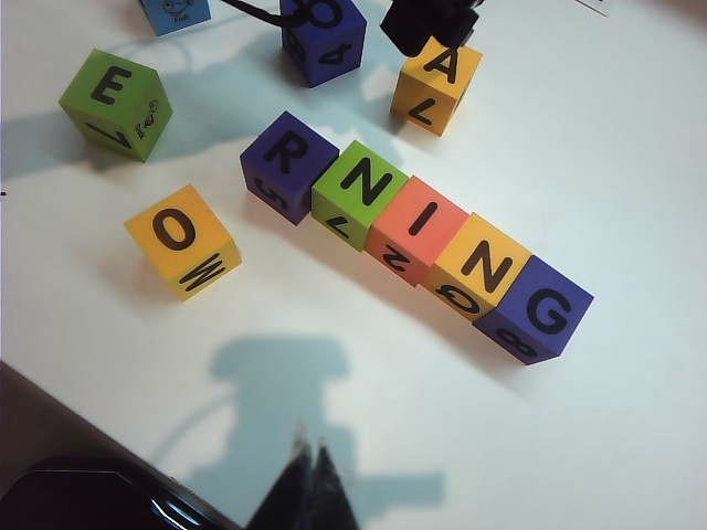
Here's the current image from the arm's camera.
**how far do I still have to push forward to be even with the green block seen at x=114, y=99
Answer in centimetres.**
29.2 centimetres

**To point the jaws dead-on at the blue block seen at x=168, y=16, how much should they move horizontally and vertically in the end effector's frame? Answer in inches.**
left: 6.2 inches, up: 1.5 inches

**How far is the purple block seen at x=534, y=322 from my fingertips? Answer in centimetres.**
25.2 centimetres

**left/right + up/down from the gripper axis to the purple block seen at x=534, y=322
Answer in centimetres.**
right: 11.5 centimetres, down: 11.6 centimetres

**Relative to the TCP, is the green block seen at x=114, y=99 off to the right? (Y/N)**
N

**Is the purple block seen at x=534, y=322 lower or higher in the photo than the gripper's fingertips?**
higher

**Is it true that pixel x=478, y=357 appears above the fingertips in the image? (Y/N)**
Y

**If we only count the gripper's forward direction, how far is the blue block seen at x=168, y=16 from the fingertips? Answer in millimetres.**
399 millimetres

